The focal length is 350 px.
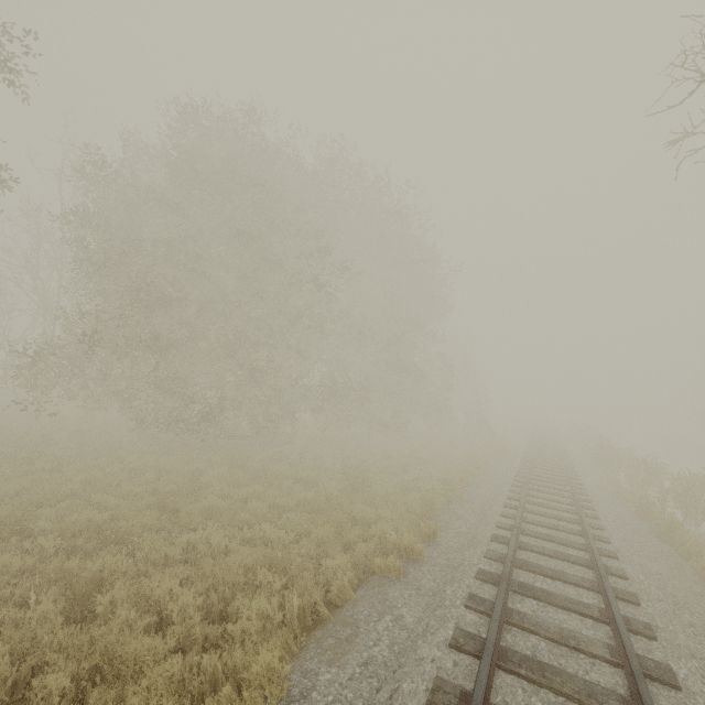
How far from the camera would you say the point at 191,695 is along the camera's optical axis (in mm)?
4039

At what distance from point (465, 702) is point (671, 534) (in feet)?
33.2

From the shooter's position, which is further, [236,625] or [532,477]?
[532,477]

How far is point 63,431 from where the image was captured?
51.4 feet

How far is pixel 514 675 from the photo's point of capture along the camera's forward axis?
163 inches

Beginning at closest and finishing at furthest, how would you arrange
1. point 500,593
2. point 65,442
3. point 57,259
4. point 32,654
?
point 32,654
point 500,593
point 65,442
point 57,259

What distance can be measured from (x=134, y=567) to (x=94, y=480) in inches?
184

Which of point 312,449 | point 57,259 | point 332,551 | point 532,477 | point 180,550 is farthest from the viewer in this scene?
point 57,259

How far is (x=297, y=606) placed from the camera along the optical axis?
18.4 ft

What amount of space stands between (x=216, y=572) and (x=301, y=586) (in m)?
1.52

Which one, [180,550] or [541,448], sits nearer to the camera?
[180,550]

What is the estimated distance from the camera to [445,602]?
5.52 metres

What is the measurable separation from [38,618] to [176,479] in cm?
572

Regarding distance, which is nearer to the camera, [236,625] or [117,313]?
[236,625]

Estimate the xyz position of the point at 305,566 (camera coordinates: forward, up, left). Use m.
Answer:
(7.00, -4.26, 0.93)

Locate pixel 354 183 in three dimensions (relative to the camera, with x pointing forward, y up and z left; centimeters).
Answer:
(2192, 1052, -10)

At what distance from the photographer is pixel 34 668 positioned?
14.2 feet

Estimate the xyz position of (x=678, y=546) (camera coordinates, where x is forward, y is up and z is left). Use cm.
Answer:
(969, -534, -895)

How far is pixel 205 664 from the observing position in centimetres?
430

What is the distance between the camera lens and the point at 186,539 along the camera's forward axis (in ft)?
23.7

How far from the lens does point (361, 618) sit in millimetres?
5133

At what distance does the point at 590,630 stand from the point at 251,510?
7.28 meters

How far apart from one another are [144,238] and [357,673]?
16.1 metres
